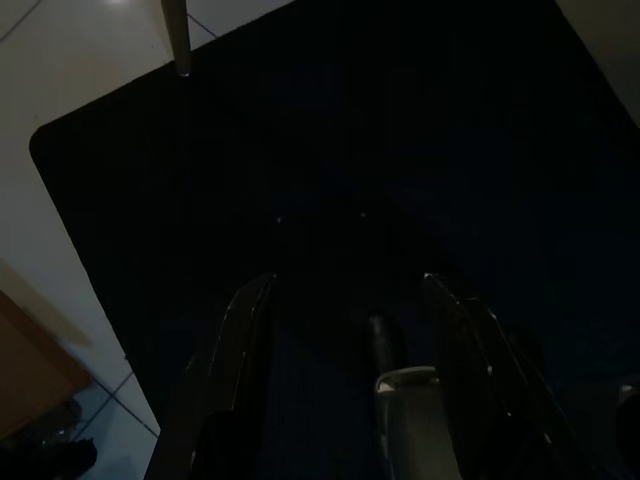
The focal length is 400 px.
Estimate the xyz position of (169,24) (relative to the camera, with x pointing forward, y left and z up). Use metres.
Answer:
(0.589, 0.224, 0.321)

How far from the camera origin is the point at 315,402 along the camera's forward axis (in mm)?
629

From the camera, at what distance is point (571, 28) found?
0.748m

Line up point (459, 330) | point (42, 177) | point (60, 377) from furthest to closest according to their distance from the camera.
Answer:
point (42, 177) → point (60, 377) → point (459, 330)

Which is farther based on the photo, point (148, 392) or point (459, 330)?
point (148, 392)

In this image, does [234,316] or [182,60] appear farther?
[182,60]

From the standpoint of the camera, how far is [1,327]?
0.544 m

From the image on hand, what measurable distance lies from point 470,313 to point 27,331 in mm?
683

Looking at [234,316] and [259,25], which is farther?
[259,25]

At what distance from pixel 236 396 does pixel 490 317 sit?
2.11 inches

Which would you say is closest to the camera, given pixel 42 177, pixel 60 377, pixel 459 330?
pixel 459 330

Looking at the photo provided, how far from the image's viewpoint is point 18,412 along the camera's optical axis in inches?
19.19

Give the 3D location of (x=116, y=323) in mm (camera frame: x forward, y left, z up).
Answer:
(653, 335, -137)

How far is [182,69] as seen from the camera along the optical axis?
710 mm

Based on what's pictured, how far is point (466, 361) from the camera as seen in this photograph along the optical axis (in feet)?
0.261

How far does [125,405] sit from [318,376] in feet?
1.025

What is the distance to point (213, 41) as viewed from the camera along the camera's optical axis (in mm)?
733

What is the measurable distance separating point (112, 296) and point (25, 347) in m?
0.147

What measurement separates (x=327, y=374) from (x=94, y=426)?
0.379m

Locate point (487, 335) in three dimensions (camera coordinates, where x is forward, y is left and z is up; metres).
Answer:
(0.078, -0.033, -0.019)

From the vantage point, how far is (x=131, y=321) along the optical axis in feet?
2.151

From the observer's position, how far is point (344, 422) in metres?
0.625

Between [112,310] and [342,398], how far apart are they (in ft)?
1.322
